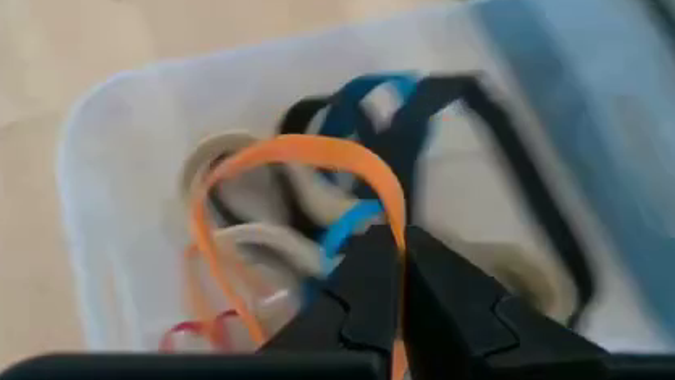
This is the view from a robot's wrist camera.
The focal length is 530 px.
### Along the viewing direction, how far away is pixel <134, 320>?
8.1 in

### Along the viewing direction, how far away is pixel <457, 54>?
10.3 in

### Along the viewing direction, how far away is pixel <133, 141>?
8.9 in

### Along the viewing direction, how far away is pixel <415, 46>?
10.3 in

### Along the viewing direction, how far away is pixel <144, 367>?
1.4 in

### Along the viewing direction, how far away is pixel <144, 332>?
8.1 in

